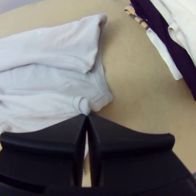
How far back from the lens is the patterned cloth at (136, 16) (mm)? 260 mm
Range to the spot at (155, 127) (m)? 0.220 m
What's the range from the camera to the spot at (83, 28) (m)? 0.224 m
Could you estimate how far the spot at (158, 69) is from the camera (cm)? 24.0 cm
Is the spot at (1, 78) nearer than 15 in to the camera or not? yes
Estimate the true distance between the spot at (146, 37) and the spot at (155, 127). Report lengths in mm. 203 mm
